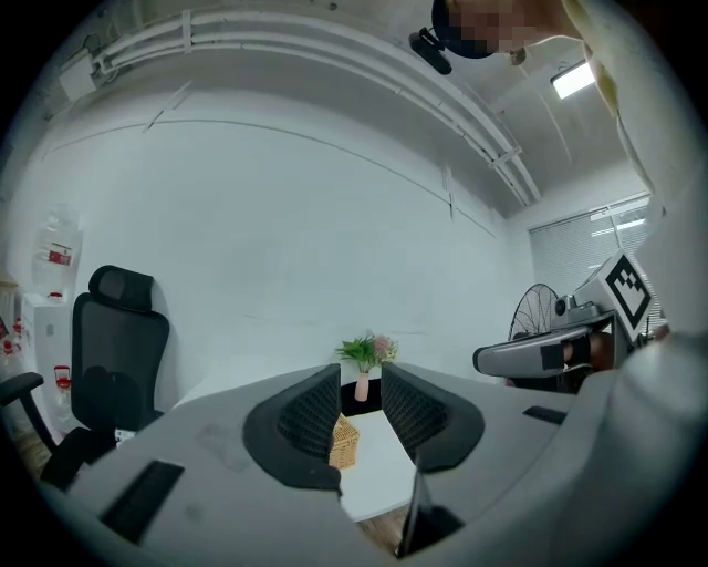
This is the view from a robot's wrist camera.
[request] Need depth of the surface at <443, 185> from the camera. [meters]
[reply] approximately 1.305 m
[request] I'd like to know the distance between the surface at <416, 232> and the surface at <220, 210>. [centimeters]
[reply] approximately 112.9 cm
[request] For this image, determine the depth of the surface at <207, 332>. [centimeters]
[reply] approximately 54.7 cm
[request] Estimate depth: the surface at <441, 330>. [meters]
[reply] approximately 1.041 m
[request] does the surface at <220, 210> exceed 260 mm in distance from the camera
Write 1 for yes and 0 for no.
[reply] 1
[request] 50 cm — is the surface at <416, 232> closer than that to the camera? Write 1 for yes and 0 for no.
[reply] 0
